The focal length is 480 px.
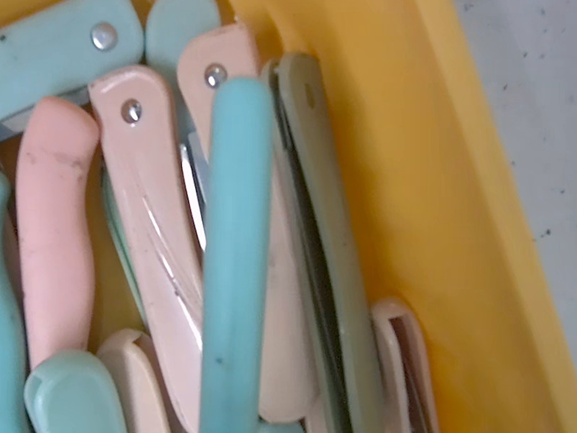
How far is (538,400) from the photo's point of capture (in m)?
0.100

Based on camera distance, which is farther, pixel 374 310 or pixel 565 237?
pixel 565 237

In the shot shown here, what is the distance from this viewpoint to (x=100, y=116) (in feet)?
0.388

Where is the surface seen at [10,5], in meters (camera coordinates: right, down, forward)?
(-0.071, -0.050, 0.117)

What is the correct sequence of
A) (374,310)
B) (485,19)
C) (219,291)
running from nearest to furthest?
1. (219,291)
2. (374,310)
3. (485,19)

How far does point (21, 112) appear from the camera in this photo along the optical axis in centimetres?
11.8

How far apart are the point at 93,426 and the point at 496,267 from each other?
0.098m

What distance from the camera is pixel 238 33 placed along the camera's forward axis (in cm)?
12.7

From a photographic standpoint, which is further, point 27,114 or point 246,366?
point 27,114

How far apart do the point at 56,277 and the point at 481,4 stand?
0.142 metres

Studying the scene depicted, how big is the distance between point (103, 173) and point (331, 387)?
3.16 inches

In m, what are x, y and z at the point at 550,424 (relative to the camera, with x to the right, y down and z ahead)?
(0.049, 0.037, 0.098)

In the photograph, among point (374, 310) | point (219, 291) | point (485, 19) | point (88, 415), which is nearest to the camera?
point (219, 291)

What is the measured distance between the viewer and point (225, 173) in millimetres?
80

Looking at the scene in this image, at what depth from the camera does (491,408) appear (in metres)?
0.123

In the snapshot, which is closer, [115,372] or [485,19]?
[115,372]

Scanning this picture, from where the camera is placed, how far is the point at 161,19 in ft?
0.424

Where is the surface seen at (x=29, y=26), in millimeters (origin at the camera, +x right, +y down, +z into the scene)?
(-67, -45, 119)

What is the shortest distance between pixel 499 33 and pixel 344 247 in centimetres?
8.2

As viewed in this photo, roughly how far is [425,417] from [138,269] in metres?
0.088

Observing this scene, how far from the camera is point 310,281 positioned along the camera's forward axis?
12.6cm

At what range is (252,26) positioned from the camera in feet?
0.458

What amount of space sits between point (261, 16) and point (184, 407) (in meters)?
0.102
